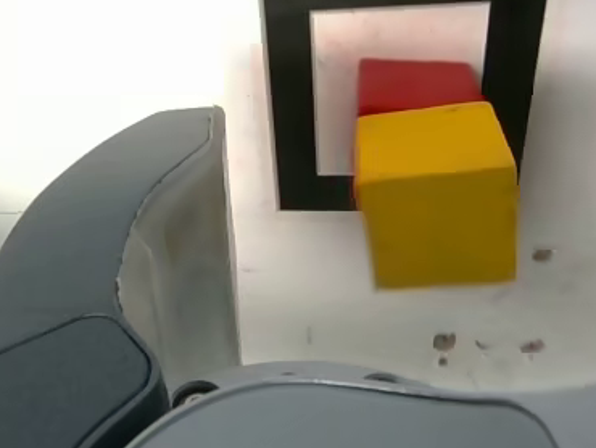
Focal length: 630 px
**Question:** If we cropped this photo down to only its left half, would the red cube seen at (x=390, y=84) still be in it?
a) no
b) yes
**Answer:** a)

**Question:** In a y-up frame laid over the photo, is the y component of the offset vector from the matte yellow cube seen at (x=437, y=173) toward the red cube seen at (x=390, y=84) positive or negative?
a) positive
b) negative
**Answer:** a)

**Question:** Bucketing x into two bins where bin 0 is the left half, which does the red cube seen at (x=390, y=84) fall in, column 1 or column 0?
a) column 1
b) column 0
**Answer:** a)

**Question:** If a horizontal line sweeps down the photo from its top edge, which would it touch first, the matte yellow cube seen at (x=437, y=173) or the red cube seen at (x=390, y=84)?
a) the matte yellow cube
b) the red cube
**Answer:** b)

